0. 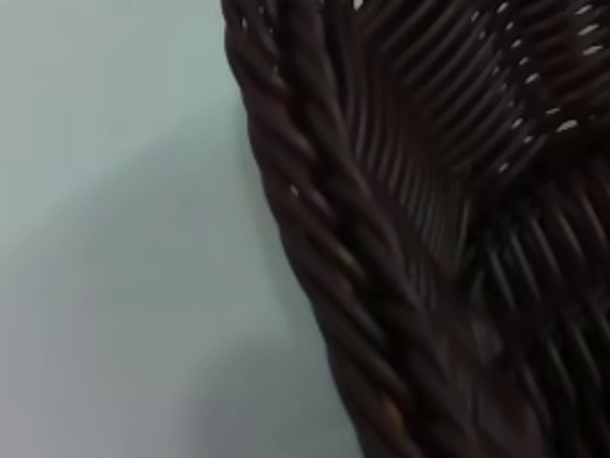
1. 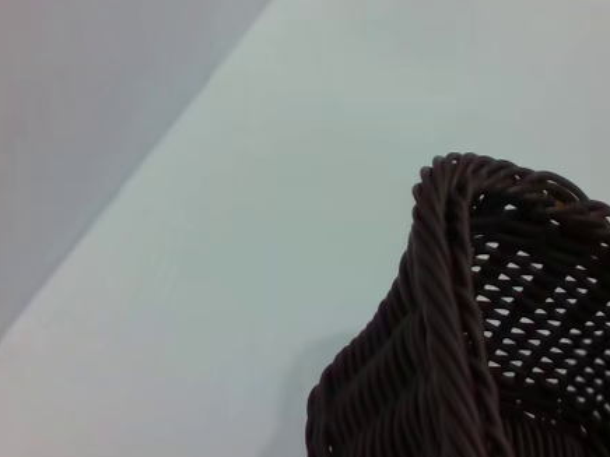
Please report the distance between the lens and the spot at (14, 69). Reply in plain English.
The distance between the lens and the spot at (14, 69) is 38.1 centimetres.
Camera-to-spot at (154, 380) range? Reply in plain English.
Along the camera's viewing axis, the spot at (154, 380) is 42.2 centimetres out.
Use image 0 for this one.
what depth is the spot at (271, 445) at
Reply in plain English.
The camera is separated from the spot at (271, 445) by 40.0 centimetres.
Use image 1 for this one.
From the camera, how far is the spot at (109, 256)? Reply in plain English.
Along the camera's viewing axis, the spot at (109, 256) is 47.4 centimetres out.
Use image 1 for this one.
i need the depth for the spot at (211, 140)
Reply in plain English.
In camera coordinates, the spot at (211, 140) has a depth of 52.7 centimetres.
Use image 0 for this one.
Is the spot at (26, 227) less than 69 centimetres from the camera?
Yes.
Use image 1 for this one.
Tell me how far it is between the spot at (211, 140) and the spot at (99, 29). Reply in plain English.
The distance of the spot at (211, 140) from the spot at (99, 29) is about 11.7 centimetres.
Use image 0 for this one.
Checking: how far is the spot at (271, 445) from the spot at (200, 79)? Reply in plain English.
Measured point to point, the spot at (271, 445) and the spot at (200, 79) are 12.0 centimetres apart.
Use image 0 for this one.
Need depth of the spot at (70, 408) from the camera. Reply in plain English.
The camera's distance to the spot at (70, 408) comes out to 41.3 centimetres.
